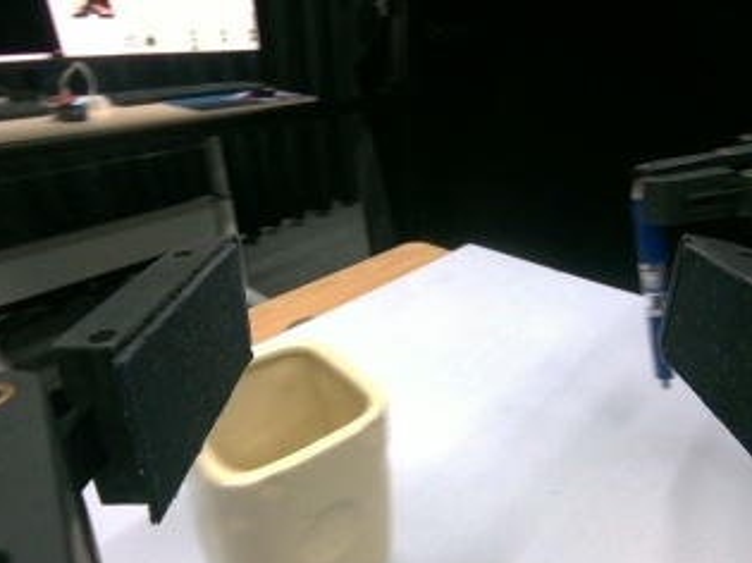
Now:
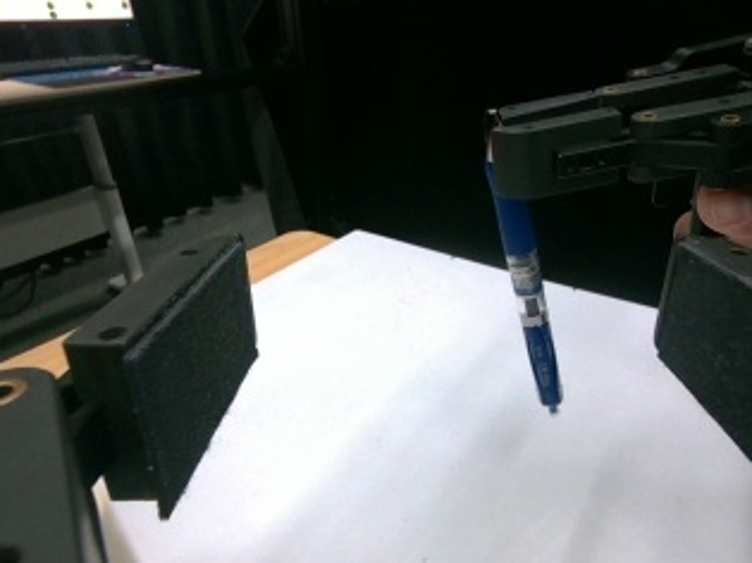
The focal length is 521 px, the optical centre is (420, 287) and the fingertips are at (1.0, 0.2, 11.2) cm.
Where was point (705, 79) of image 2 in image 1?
out of view
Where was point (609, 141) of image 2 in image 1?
[723, 189]
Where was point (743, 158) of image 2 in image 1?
out of view
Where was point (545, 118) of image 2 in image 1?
[679, 171]
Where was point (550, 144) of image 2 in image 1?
[682, 190]
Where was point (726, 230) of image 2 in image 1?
out of view
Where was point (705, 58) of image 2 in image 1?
out of view
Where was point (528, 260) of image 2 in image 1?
[658, 266]
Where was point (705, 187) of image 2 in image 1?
out of view
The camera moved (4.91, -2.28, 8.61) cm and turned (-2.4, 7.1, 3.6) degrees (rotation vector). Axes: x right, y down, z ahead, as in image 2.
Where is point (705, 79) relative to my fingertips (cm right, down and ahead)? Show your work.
In image 1: out of view, so can't triangulate
Estimated depth ≈ 17.8 cm
Right of the camera ≈ 9.9 cm
Down from the camera ≈ -7.2 cm
From the fingertips = (right, down, depth) - fingertips = (9.9, -7.2, 17.8) - (1.0, 0.2, 11.2) = (8.9, -7.4, 6.6) cm
If I closed now, would that point be between the fingertips? no
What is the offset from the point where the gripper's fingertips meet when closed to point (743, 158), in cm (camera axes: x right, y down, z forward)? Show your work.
In image 1: out of view, so can't triangulate
Estimated depth ≈ 15.0 cm
Right of the camera = (x - centre x) · depth / focal length = (743 - 420) · 15.0 / 521 = 9.3 cm
Down from the camera = (y - centre y) · depth / focal length = (158 - 287) · 15.0 / 521 = -3.7 cm
From the fingertips = (right, down, depth) - fingertips = (9.3, -3.7, 15.0) - (1.0, 0.2, 11.2) = (8.3, -3.9, 3.8) cm
If I closed now, would that point be between the fingertips? no
